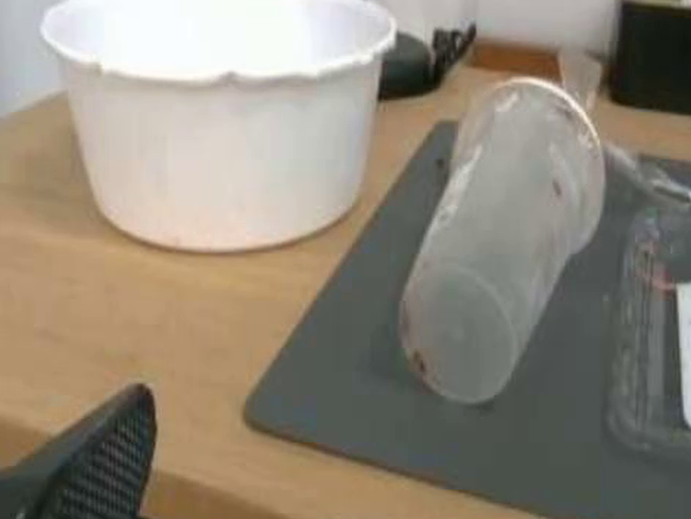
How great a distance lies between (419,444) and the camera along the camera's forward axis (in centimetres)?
30.8

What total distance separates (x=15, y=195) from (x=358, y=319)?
0.272 m

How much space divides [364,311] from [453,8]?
0.532 meters

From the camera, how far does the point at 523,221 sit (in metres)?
0.335

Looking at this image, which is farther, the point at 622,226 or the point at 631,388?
the point at 622,226

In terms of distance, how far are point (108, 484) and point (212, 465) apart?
0.657ft

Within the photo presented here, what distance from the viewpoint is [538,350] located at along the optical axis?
1.209ft

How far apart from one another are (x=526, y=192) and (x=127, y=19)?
333mm

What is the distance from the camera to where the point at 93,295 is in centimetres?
40.8

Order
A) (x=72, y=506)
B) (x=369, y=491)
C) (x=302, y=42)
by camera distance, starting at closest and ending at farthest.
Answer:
(x=72, y=506)
(x=369, y=491)
(x=302, y=42)

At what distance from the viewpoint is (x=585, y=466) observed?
298mm

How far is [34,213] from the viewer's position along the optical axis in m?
0.488

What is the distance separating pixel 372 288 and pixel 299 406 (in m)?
0.102

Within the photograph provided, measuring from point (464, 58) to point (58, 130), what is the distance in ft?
1.443

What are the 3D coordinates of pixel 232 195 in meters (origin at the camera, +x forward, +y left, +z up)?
(0.428, 0.066, 0.027)

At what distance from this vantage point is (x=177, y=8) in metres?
0.568

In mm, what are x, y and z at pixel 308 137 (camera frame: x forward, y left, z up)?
(429, 21, 53)

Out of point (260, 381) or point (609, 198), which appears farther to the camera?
point (609, 198)

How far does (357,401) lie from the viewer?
333 mm

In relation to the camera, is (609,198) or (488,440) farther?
(609,198)

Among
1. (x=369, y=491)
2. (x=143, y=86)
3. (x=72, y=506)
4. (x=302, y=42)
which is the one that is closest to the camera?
(x=72, y=506)

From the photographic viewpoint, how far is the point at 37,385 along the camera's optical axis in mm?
344

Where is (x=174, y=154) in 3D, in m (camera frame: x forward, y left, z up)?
(0.413, 0.096, 0.044)
